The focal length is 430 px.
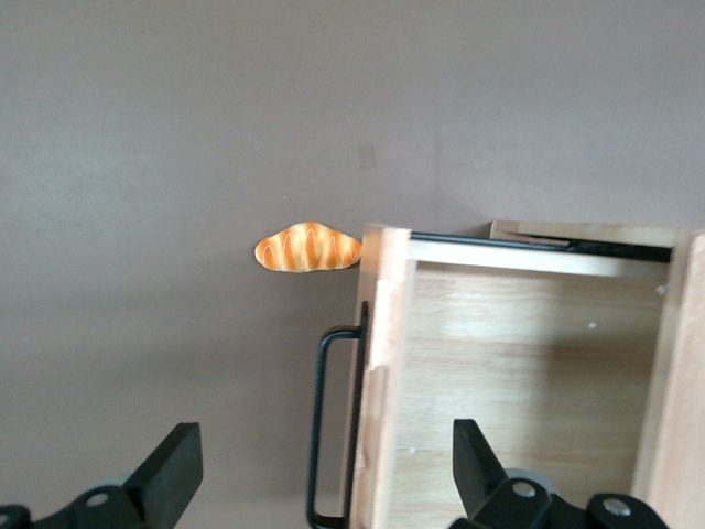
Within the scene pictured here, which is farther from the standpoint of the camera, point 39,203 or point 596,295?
point 39,203

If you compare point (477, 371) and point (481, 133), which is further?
point (481, 133)

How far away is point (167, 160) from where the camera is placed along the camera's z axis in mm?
538

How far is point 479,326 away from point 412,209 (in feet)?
0.767

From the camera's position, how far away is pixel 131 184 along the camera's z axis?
0.538 meters

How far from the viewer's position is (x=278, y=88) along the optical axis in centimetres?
53.7

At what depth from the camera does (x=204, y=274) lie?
559mm

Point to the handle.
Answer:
(320, 424)

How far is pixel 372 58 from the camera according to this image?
21.34 inches

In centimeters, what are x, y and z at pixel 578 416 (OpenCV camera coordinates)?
(20.9, 13.6, 39.8)

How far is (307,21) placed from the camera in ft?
1.737

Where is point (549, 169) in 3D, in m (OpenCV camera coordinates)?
(0.263, -0.138, 0.579)

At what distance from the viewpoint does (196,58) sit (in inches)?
20.66

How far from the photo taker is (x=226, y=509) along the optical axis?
0.601 m

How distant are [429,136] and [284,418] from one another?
42.9 centimetres

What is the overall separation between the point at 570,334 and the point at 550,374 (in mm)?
41

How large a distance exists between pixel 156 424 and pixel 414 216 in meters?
0.449
